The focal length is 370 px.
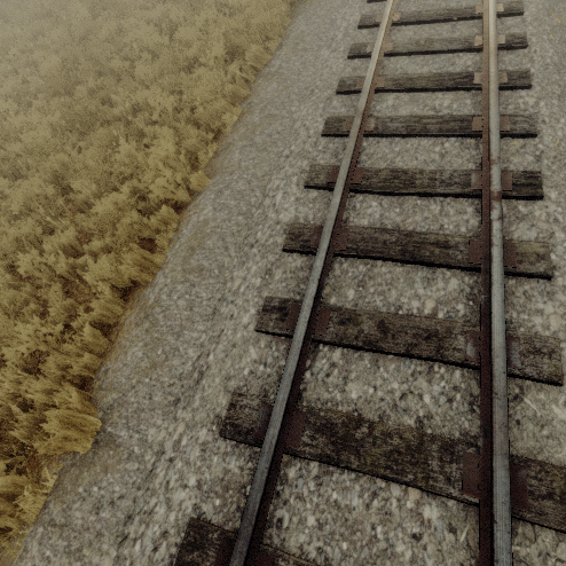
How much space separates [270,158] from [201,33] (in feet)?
15.2

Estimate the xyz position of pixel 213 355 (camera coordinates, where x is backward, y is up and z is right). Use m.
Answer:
(-3.50, -0.71, -0.67)

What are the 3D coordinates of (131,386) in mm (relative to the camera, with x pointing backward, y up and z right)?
(-3570, -1039, -1513)

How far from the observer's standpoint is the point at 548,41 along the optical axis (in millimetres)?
5431

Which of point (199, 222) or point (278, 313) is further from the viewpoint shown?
point (199, 222)

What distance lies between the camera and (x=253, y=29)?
7.64 metres

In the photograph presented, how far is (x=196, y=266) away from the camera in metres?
4.32

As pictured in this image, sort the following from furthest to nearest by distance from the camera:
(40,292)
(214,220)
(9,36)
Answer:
(9,36), (40,292), (214,220)

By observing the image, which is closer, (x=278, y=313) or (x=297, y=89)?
(x=278, y=313)

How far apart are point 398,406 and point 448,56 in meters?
5.30

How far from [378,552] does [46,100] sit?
1046 cm

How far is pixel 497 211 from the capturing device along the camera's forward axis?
3.56 metres

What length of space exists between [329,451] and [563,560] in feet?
5.02

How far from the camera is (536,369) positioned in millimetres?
2858

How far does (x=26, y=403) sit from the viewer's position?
425cm

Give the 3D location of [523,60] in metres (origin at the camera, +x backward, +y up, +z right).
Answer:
(-5.24, 3.04, 3.29)

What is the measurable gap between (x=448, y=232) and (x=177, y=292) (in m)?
2.98

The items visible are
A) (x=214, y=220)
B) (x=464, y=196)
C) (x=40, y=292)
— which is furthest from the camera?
(x=40, y=292)

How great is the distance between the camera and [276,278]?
3.83m

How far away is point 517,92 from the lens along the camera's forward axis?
4872 millimetres

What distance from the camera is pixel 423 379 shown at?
118 inches

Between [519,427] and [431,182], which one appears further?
[431,182]

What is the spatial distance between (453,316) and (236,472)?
7.43ft
